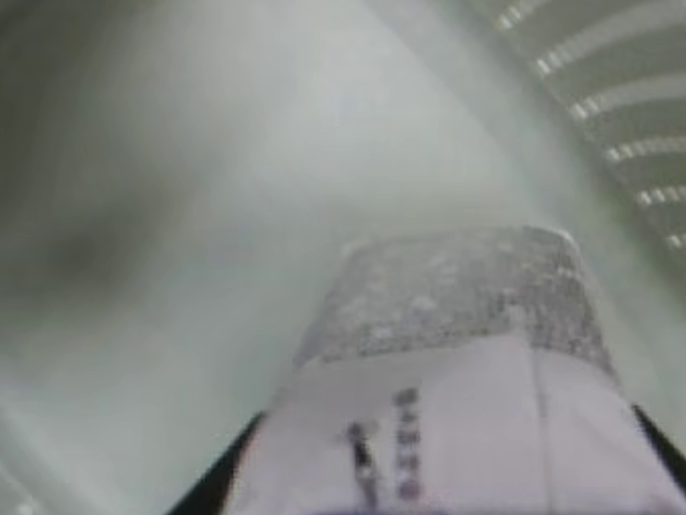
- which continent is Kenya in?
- Kenya is in Africa.
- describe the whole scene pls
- A white item with a speckled grey end and some dark markings comes up from the bottom of the frame. Behind it is a smooth, pale grey-green surface, with a row of curved slots at the upper right and a dark blurry patch on the left. The image is soft, so the printing isn't readable.
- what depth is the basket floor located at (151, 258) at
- 0.268m
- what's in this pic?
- A blurry close-up of a white object with dark printed marks and a speckled grey end, over a pale greenish surface with a slotted edge at the upper right.
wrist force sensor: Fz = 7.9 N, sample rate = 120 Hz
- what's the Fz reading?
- 7.9 N
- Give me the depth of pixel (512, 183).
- 0.264m
